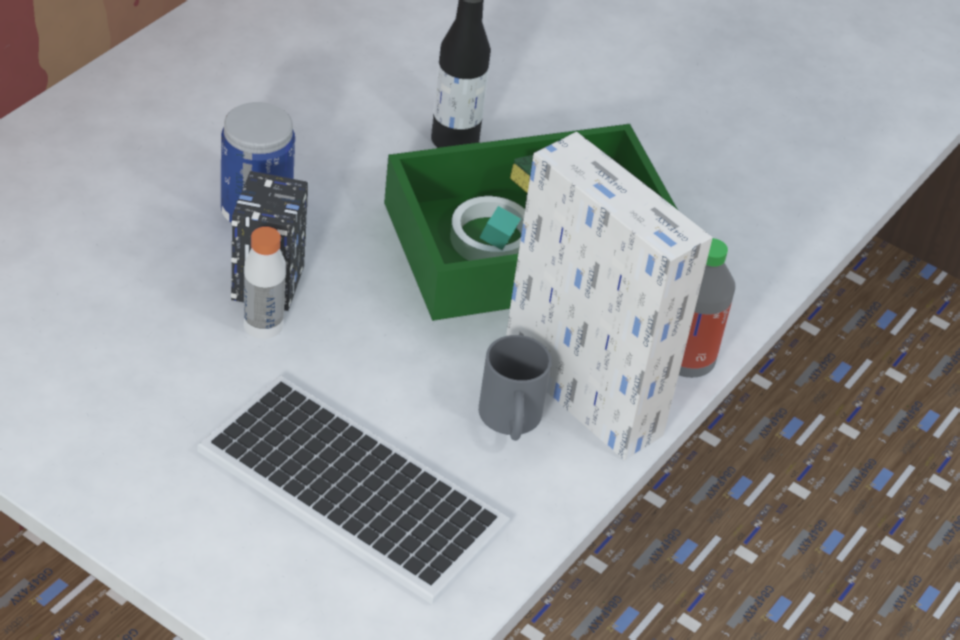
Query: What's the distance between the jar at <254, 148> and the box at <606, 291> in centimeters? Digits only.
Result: 46
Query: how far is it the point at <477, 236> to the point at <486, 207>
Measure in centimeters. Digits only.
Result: 4
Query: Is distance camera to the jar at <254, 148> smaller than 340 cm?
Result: yes
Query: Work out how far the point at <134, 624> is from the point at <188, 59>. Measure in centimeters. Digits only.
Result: 82
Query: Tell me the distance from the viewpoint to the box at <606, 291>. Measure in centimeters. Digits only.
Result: 195
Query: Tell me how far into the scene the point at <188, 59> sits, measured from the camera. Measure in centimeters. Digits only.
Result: 246
